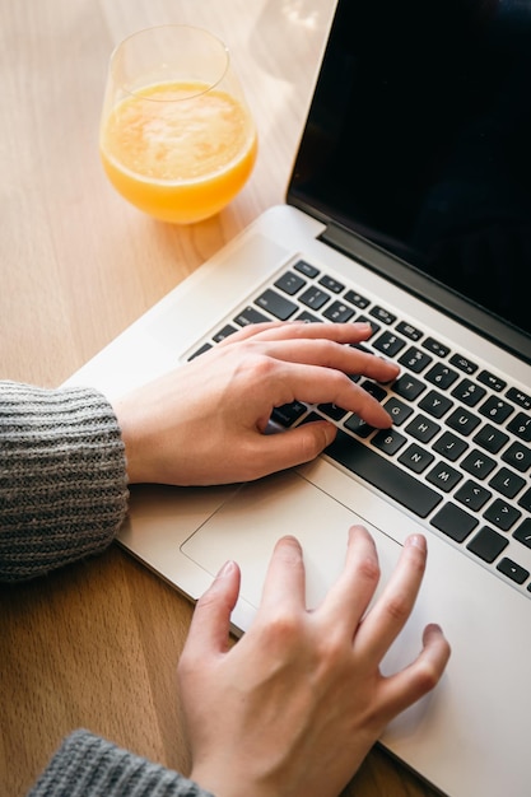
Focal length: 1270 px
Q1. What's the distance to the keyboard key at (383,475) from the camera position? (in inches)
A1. Around 25.6 in.

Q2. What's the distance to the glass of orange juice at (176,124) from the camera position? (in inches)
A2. Around 28.5 in.

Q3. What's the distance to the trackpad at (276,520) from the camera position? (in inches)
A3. Around 25.1 in.

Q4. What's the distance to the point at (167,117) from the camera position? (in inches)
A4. Around 28.5 in.

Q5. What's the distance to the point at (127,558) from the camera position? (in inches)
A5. Around 25.1 in.

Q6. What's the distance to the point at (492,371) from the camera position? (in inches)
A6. Around 27.2 in.

